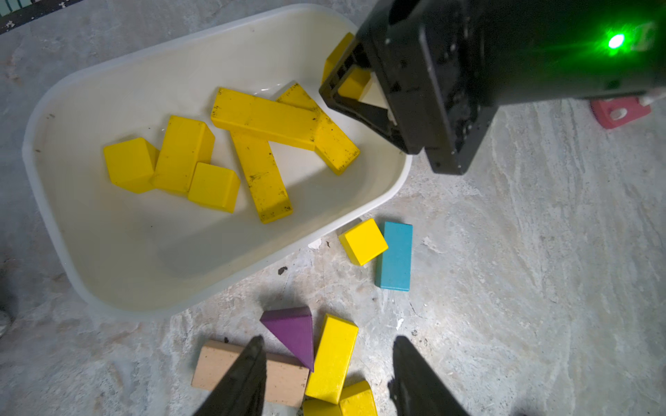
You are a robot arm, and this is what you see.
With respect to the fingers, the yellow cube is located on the right.
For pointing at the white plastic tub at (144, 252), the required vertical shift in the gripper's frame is down.
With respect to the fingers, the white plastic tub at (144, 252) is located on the left.
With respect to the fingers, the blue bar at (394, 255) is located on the right.
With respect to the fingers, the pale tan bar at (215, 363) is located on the left.
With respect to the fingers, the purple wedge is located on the left.
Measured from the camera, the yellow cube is 0.20 meters away.
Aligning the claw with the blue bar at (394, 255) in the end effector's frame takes 0.06 meters right and 0.05 meters down.
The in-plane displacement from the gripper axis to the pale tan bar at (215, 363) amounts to 0.09 meters left and 0.10 meters down.
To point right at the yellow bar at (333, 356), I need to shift 0.00 meters right and 0.11 meters down.
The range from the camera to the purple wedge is 0.19 meters.
